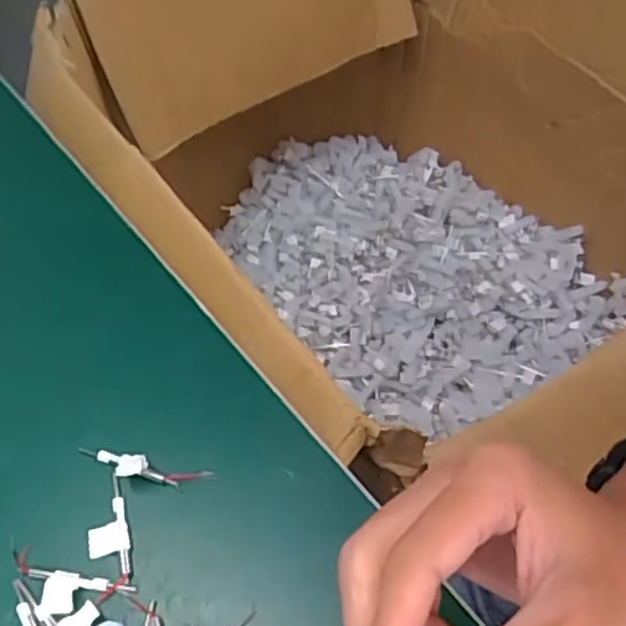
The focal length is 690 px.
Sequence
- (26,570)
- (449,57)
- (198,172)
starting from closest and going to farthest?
(26,570)
(449,57)
(198,172)

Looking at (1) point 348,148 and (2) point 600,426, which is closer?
(2) point 600,426

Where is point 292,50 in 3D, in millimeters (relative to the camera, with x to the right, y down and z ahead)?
(-21, -280, 752)

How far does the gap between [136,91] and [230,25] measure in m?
0.117

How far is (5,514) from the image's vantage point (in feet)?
1.200

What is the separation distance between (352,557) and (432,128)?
2.463ft

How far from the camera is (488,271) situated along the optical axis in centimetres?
82.7

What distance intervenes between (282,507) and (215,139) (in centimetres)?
61.9

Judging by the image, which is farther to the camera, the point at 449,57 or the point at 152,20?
the point at 449,57

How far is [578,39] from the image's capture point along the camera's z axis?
655 millimetres

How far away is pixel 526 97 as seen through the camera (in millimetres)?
756

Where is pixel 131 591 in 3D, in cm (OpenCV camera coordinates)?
(-8.7, 13.5, 33.6)

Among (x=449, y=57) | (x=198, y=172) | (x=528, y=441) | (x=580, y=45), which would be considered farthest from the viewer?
(x=198, y=172)

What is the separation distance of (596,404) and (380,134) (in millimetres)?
578

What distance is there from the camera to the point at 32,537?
354 mm

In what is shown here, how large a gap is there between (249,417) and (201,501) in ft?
0.179

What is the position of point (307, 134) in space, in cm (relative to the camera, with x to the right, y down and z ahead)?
(-0.6, -23.6, 93.0)

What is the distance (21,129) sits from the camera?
0.537 meters

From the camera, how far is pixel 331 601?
13.25 inches

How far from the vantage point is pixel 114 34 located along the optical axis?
2.199 ft

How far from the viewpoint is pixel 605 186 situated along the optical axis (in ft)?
2.364

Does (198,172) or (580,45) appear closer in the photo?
(580,45)

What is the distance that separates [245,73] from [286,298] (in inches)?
10.51
